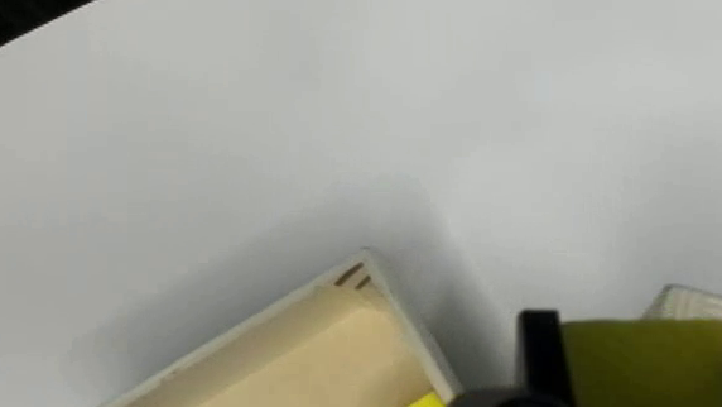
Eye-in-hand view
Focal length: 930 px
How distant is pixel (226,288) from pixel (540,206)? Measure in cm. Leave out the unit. 13.6
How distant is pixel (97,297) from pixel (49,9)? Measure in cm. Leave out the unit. 101.7
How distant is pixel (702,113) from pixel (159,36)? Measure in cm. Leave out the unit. 23.7
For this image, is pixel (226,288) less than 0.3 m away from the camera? Nope
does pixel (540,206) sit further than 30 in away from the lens Nope
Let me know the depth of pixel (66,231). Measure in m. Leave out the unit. 0.416
